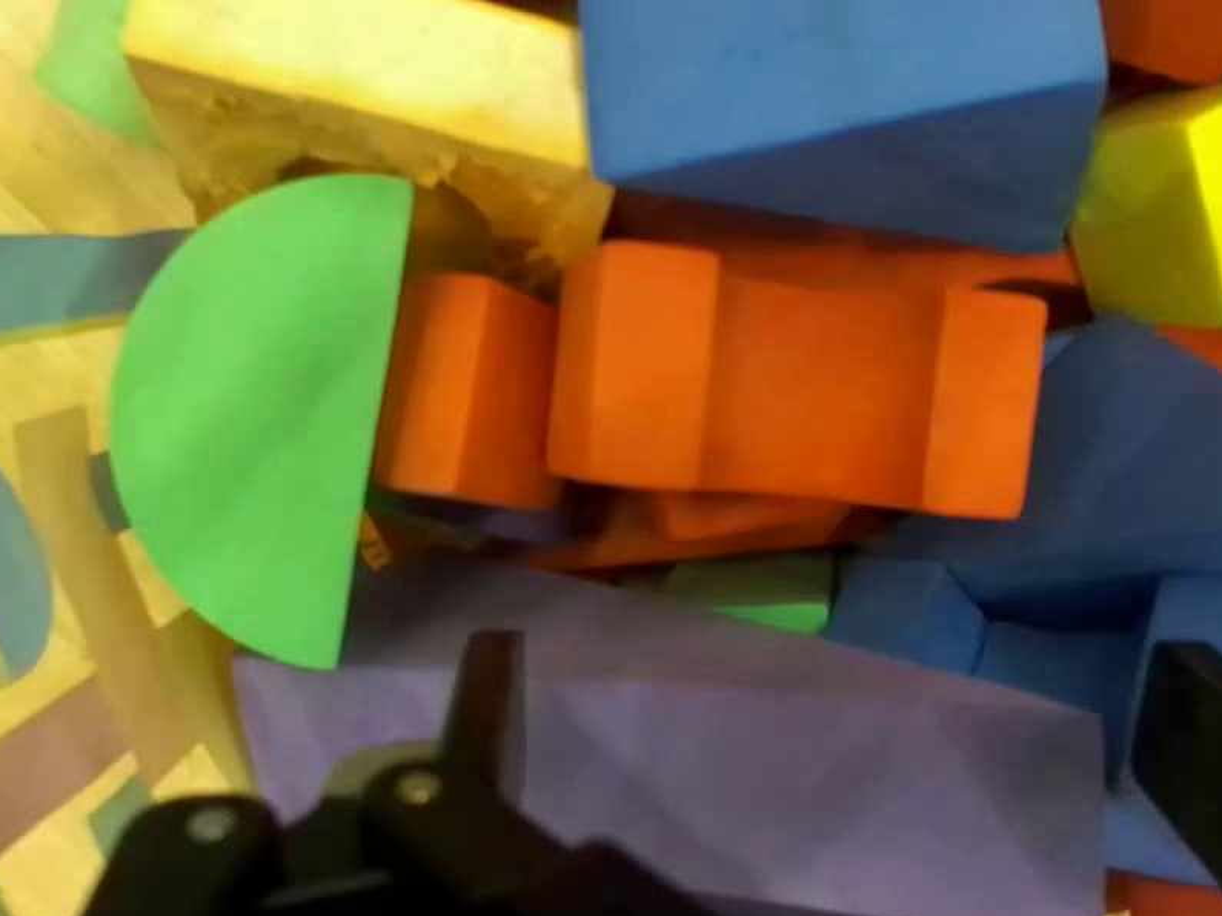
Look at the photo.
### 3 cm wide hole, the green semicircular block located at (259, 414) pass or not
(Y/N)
N

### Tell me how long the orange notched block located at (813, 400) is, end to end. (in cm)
about 8 cm

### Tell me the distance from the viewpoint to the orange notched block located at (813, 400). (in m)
about 0.18 m

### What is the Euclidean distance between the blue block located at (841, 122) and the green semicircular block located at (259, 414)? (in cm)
about 10 cm

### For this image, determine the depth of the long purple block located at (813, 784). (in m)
about 0.18 m

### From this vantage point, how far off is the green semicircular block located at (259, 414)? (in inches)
about 7 in

